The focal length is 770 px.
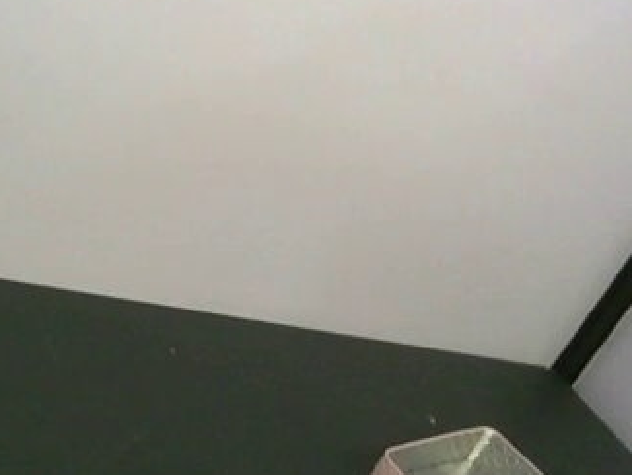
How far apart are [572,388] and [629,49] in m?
0.448

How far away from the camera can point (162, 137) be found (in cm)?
75.9

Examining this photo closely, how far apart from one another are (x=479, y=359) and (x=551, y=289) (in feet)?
0.466

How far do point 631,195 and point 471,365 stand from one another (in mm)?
297

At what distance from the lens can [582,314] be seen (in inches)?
43.97

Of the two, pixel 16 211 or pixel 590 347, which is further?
pixel 590 347

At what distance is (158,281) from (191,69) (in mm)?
240

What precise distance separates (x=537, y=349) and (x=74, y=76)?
754 millimetres

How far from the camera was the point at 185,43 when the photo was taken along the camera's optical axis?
0.720 metres

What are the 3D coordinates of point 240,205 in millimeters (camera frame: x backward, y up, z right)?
(-829, 33, -83)

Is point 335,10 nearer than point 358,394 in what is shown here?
Yes

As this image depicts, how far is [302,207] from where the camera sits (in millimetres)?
859

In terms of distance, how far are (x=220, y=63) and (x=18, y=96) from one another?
0.625ft

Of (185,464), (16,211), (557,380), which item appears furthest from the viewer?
(557,380)

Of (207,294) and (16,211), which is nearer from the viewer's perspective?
(16,211)

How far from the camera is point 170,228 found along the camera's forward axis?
81.4 cm

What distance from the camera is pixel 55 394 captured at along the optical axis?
0.617m

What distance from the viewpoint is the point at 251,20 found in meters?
0.732

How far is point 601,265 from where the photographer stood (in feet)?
3.536

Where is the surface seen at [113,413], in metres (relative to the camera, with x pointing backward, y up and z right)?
(-0.628, -0.150, -0.173)

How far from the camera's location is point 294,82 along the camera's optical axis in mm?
780

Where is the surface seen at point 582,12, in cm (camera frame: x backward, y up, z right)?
(-85.5, 23.3, 27.7)

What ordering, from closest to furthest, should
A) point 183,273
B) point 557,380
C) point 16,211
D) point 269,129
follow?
point 16,211, point 269,129, point 183,273, point 557,380
